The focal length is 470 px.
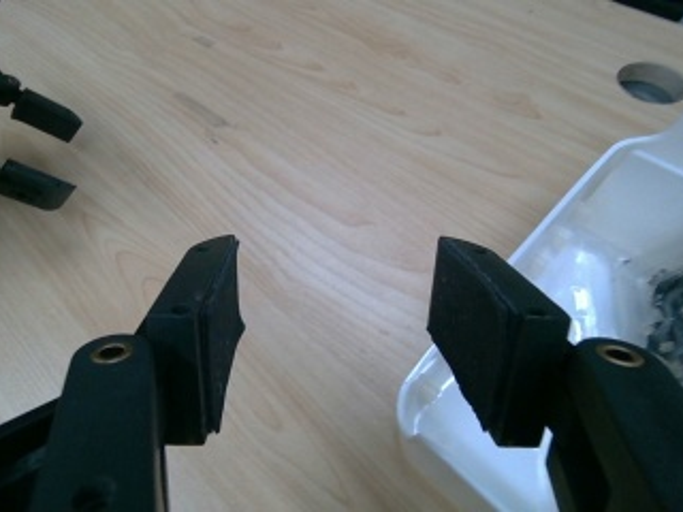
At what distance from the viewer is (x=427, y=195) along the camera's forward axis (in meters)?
0.318

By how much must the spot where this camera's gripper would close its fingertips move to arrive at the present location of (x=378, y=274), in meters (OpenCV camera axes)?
(0.024, 0.005, 0.172)

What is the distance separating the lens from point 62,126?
30.7cm

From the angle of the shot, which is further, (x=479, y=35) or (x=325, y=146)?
(x=479, y=35)

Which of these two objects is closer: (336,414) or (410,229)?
(336,414)

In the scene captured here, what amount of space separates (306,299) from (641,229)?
19.3cm

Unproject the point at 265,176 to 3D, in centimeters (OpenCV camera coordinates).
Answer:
(-5.4, -5.7, 32.5)

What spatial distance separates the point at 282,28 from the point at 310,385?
32.6 centimetres

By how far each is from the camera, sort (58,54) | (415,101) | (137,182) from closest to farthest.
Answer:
1. (137,182)
2. (415,101)
3. (58,54)

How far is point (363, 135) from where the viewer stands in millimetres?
347

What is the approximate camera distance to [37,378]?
24.4 cm

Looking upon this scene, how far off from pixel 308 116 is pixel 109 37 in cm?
22.1

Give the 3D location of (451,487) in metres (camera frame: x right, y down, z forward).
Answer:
(0.047, 0.100, 0.205)

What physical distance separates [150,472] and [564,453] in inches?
2.37

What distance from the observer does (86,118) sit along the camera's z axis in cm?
35.6

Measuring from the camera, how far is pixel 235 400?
0.242 metres

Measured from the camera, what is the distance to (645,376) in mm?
67

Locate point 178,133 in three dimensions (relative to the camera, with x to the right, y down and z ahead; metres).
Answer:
(-0.126, -0.095, 0.348)

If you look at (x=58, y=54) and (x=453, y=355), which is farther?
(x=58, y=54)

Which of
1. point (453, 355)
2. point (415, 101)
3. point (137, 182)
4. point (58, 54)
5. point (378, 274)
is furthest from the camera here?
point (58, 54)

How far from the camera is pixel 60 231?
0.297 m

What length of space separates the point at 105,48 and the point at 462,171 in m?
0.335

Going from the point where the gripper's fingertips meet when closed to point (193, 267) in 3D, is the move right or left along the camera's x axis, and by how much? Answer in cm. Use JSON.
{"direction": "left", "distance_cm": 2.6}

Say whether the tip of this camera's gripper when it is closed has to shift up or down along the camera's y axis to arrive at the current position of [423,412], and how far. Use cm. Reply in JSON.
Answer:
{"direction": "down", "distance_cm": 7.0}

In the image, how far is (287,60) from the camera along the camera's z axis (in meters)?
0.393

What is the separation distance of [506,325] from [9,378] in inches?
10.88

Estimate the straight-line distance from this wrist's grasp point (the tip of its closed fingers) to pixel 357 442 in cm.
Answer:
15.0
